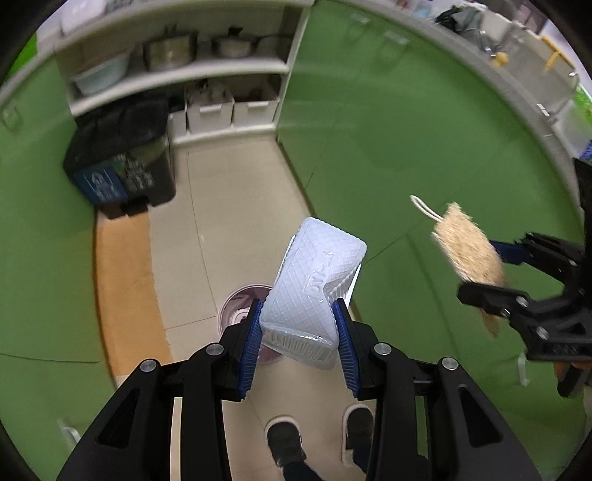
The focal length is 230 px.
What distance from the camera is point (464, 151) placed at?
11.38 inches

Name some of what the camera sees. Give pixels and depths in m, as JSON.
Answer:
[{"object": "white tray", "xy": [318, 289], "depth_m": 0.105}]

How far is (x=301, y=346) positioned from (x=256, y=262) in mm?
730

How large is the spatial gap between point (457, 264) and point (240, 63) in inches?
39.78

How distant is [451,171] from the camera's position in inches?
12.99

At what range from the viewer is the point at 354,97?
19.53 inches

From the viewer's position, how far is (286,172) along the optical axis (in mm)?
1017

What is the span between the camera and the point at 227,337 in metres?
0.085

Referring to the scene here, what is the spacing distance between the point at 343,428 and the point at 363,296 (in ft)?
1.661

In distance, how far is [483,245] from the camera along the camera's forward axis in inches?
5.51

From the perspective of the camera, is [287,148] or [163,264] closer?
[163,264]

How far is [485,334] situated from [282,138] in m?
1.089

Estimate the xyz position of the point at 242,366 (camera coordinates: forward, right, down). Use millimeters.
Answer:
(71, -20, 41)

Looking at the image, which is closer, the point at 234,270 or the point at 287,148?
the point at 234,270

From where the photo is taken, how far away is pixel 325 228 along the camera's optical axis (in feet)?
0.406

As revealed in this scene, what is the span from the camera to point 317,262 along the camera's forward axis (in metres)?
0.112

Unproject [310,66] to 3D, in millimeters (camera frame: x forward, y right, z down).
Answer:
(603, 44, -642)
